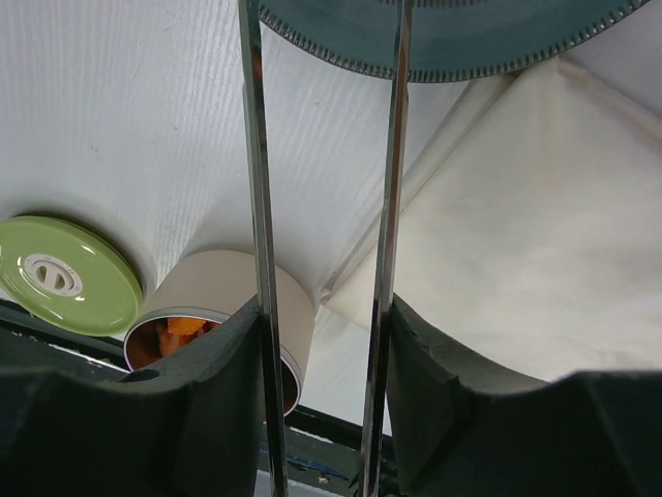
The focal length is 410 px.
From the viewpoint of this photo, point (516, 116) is 6.9 inches away.
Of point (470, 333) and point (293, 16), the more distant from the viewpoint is point (470, 333).
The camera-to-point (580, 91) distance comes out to 6.5 inches.
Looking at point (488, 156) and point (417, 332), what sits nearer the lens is point (417, 332).
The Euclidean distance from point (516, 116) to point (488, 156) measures 0.9 inches.
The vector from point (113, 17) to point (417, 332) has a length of 8.0 inches.
